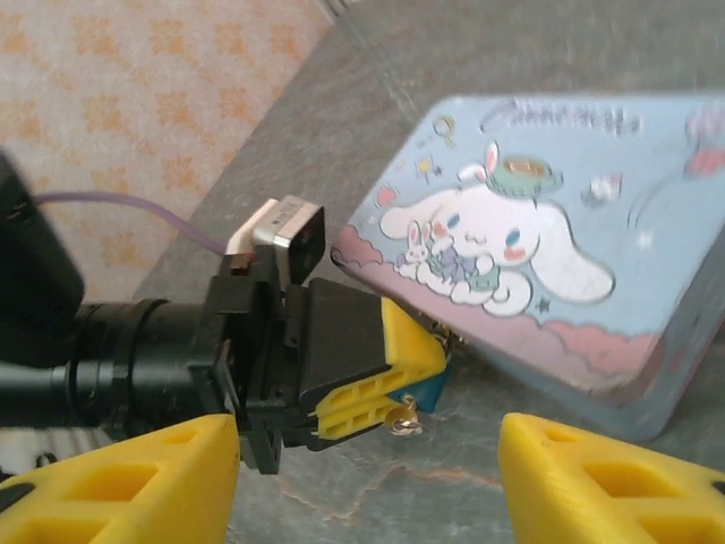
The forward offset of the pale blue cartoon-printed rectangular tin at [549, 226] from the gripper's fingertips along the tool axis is 4.2 inches.
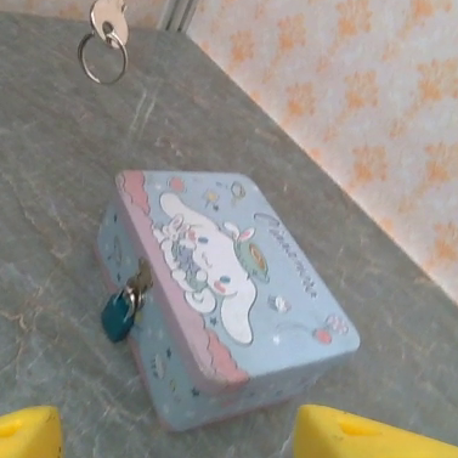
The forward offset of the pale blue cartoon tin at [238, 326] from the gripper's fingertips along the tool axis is 6.7 inches.
